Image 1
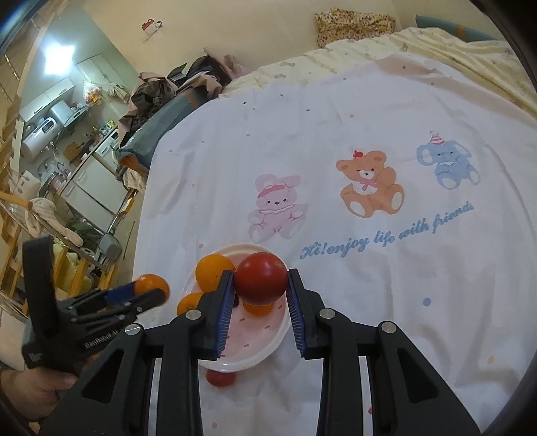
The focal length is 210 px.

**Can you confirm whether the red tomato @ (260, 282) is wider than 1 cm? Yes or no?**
Yes.

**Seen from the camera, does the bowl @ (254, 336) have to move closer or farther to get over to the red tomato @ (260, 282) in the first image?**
Closer.

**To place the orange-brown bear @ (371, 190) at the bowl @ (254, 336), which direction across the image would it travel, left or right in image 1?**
Left.

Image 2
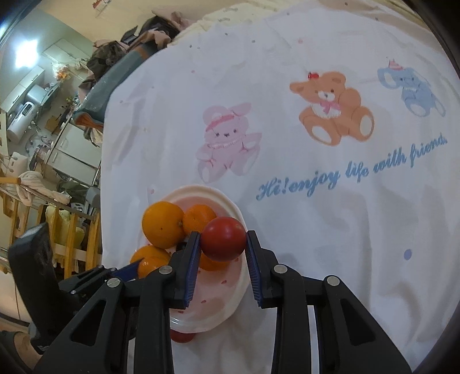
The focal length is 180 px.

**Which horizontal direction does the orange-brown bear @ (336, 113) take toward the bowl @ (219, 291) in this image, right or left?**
Left.

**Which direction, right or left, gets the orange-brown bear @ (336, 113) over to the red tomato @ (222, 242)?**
Left.

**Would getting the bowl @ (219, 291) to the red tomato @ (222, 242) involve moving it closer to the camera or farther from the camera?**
Closer.

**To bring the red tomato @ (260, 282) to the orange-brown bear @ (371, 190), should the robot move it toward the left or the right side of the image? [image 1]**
Right.

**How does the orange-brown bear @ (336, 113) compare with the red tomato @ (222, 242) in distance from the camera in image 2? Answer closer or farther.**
Farther.

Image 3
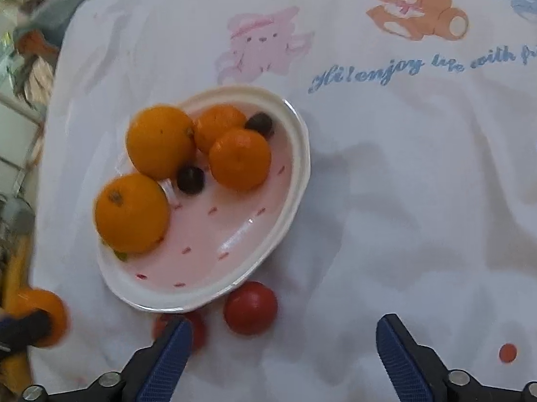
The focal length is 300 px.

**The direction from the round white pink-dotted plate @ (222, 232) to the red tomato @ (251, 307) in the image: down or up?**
Down.

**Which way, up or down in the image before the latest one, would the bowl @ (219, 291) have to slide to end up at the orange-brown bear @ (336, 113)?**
Up.

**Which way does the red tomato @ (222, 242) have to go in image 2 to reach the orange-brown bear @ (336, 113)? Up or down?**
Up.

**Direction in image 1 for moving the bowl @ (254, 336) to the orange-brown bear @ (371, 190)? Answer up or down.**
Up.

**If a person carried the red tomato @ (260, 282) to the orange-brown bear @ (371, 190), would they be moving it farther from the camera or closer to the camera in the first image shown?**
Farther.

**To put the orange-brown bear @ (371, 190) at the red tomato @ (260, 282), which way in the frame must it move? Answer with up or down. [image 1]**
Down.

